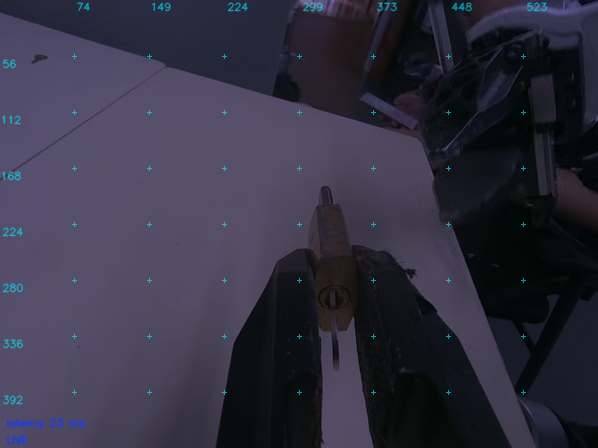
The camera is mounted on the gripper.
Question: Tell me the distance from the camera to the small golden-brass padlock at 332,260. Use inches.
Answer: 3.5

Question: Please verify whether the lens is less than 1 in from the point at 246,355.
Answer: No

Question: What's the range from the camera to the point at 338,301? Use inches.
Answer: 3.6

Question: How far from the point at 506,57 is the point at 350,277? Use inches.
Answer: 4.5

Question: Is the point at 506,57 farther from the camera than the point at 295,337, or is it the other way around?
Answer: point at 506,57

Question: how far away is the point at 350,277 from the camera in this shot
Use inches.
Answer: 3.5

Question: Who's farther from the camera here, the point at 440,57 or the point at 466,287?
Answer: point at 466,287

